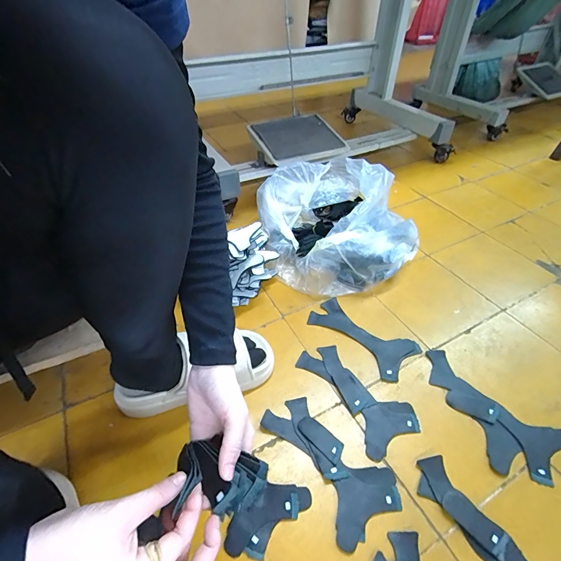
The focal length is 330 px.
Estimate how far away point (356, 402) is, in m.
0.542
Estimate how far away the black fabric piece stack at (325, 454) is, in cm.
47.9
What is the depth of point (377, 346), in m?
0.627
